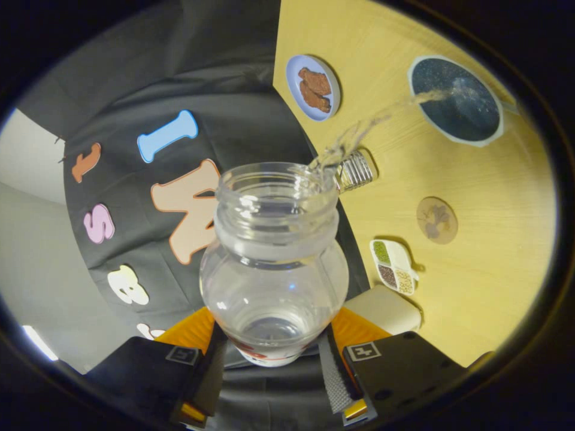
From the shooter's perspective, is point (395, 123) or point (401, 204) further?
point (401, 204)

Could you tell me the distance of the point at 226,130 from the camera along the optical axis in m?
0.656

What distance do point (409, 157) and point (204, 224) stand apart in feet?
2.171

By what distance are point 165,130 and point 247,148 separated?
396 millimetres

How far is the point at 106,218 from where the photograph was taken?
2.072 feet

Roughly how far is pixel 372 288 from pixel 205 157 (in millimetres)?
748

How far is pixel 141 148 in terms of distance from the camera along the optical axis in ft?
2.097

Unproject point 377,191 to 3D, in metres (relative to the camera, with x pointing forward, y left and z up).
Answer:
(0.405, -0.200, 0.063)

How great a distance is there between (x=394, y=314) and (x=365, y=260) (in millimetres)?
278

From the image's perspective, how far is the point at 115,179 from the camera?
634 millimetres

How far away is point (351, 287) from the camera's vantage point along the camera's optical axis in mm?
724

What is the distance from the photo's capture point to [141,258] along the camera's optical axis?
2.133ft

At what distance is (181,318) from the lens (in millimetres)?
688

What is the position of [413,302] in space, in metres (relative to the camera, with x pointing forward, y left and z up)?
(0.384, -0.334, -0.252)

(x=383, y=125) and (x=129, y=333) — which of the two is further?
(x=129, y=333)

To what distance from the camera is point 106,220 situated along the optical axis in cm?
63.1

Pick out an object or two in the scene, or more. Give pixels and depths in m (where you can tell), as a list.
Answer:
- blue plate (314, 87): 0.346 m
- dark cup (455, 100)
- clear bottle (275, 263)
- yellow table (484, 269)
- metal cap (356, 171): 0.381 m
- small divided dish (394, 266): 0.424 m

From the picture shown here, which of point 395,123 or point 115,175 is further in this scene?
point 115,175
